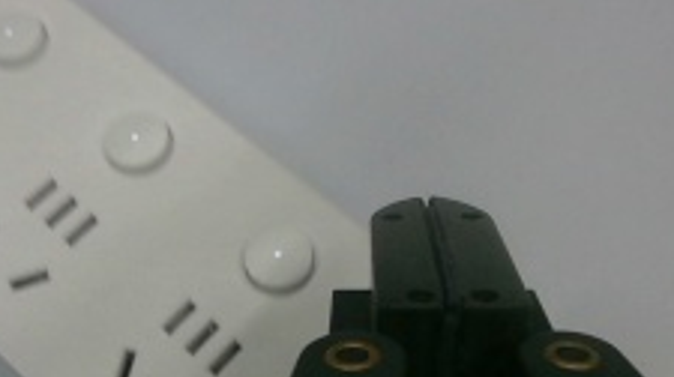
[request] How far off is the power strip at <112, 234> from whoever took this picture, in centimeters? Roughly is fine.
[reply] 14
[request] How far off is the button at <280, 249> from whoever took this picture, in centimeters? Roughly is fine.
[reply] 14
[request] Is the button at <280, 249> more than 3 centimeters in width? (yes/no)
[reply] No.
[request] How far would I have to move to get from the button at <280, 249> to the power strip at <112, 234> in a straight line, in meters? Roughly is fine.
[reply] 0.04
